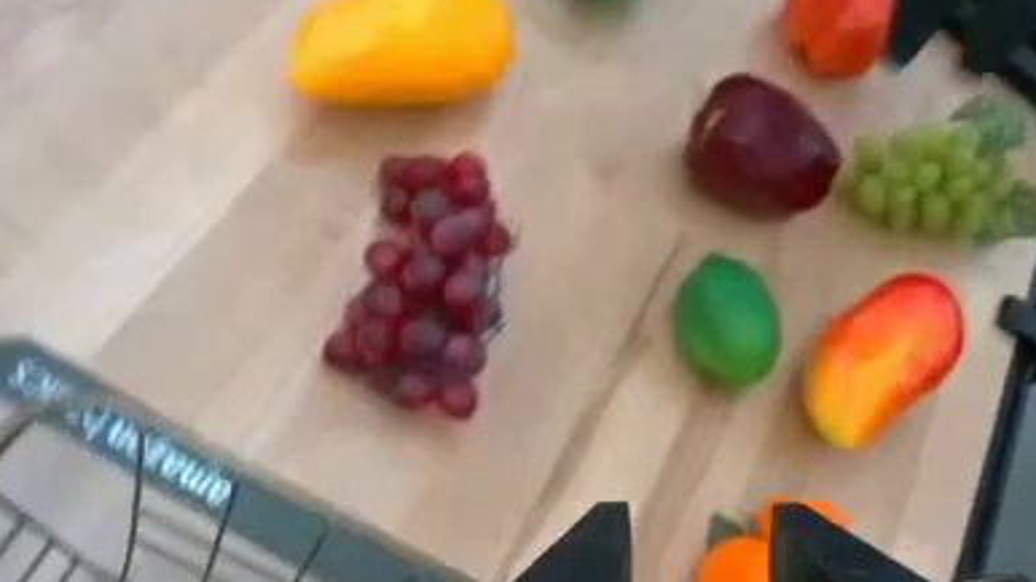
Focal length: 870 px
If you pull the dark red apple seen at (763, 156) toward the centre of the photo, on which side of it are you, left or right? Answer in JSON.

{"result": "left"}

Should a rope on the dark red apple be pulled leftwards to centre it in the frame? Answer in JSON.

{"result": "yes"}

